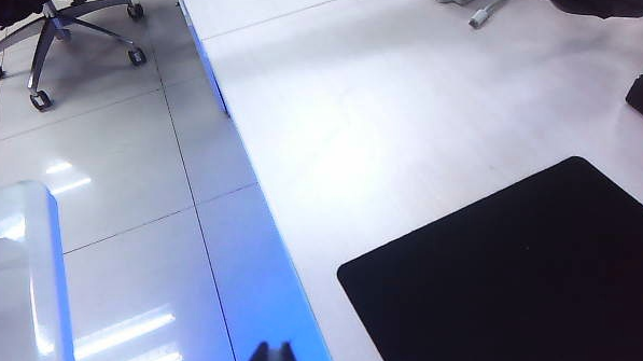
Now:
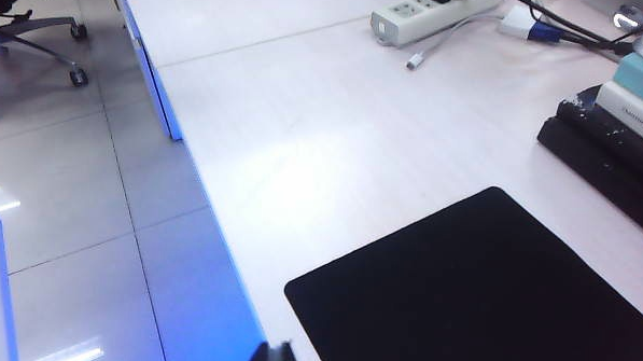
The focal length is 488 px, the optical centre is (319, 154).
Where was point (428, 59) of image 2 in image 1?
[494, 15]
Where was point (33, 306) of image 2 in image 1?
[104, 278]
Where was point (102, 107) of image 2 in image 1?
[161, 84]
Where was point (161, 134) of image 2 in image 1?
[217, 109]
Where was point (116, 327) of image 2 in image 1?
[181, 298]
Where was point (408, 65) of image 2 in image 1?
[471, 22]
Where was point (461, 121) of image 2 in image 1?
[534, 83]
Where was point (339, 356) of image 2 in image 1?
[399, 348]
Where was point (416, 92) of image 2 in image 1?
[480, 52]
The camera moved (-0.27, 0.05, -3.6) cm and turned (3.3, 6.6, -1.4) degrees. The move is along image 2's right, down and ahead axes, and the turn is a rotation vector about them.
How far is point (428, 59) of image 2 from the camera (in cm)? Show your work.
In image 1: (494, 15)
Lens distortion: small
Corrected for the turn = (494, 15) rotated by (-3.3, -6.6, 1.4) degrees = (434, 52)
Shift in y = 52 − 59 = -7 px, too small to triangulate
Depth by eye ≈ 61.3 cm
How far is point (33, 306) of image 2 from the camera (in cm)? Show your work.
In image 1: (104, 278)
Lens distortion: small
Corrected for the turn = (104, 278) rotated by (-3.3, -6.6, 1.4) degrees = (25, 311)
Shift in x = 25 − 33 = -8 px, too small to triangulate
Depth by eye ≈ 123.9 cm
